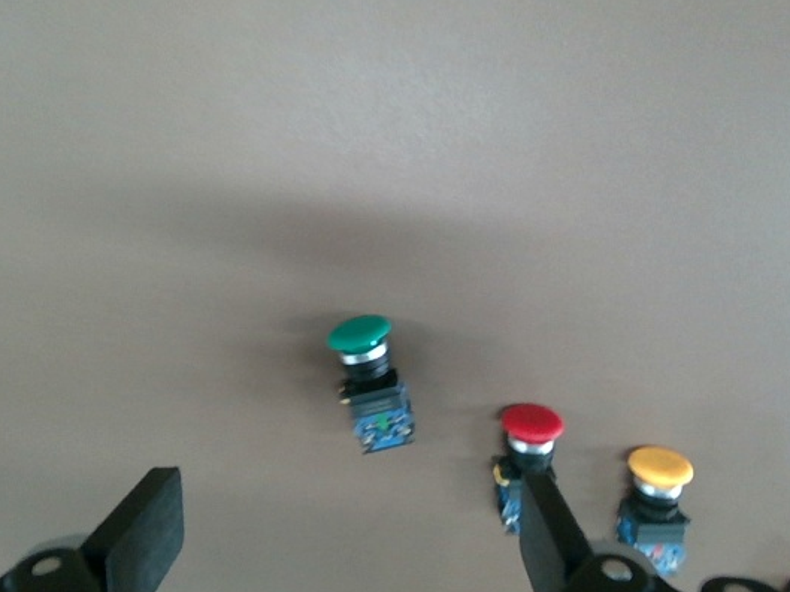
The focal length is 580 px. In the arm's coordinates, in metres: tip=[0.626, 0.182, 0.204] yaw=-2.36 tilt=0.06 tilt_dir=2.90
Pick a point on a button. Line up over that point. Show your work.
Button: pixel (369, 383)
Where the gripper would land: (364, 323)
Gap right in the image ≈ 0.003 m
Gap up in the image ≈ -0.037 m
Image right, in the arm's axes = (cos(yaw), sin(yaw)) = (cos(-2.36), sin(-2.36)) = (-0.710, -0.704)
Image up, in the arm's axes = (-sin(yaw), cos(yaw)) = (0.704, -0.710)
Move = gap right · image right + gap up · image up = 0.003 · (-0.710, -0.704) + (-0.037) · (0.704, -0.710) = (-0.028, 0.024) m
Goal = tip + move = (0.626, 0.182) + (-0.028, 0.024) = (0.598, 0.206) m
Length of the move = √((-0.028)² + 0.024²) = 0.037 m
Lined up already (within 0.02 m)? 0.037 ≥ 0.02, so no
